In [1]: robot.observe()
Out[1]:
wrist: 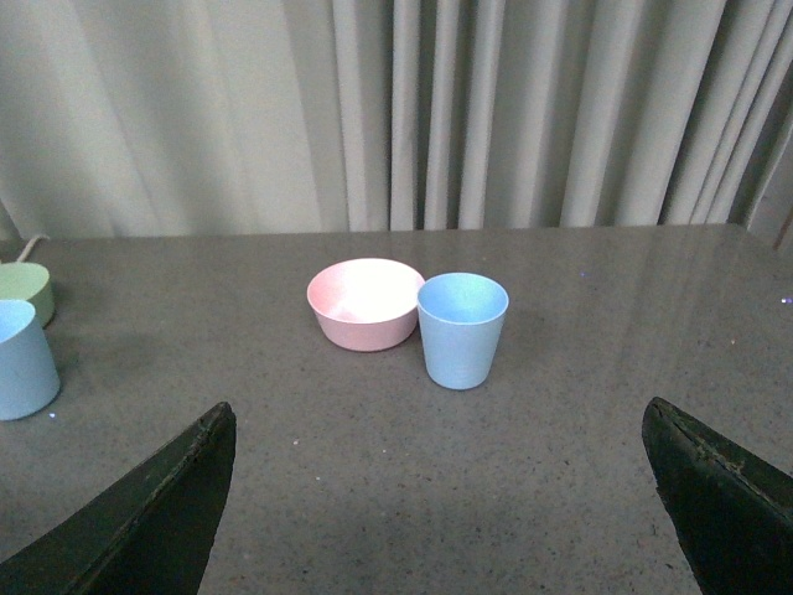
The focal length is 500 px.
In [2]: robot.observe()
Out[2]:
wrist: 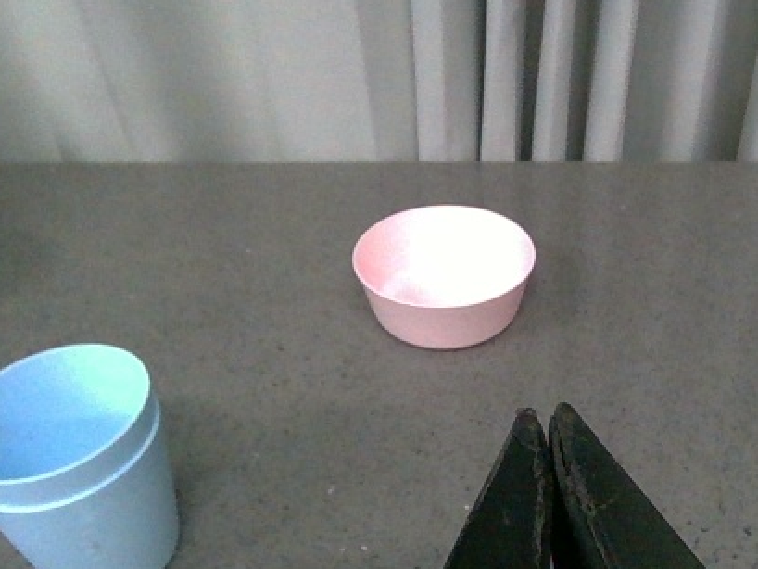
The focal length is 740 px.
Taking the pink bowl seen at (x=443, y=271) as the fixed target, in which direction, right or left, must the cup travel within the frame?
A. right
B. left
A.
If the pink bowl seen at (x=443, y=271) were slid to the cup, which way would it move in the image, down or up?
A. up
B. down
B.
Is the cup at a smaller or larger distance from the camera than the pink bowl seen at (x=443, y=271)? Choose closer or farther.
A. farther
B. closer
B.
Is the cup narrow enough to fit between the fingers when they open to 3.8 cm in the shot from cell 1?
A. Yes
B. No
B.
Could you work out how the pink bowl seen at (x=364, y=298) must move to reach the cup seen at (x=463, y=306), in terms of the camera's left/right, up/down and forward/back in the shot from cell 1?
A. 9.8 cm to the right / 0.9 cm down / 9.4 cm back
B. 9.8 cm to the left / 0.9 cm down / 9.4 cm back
A.
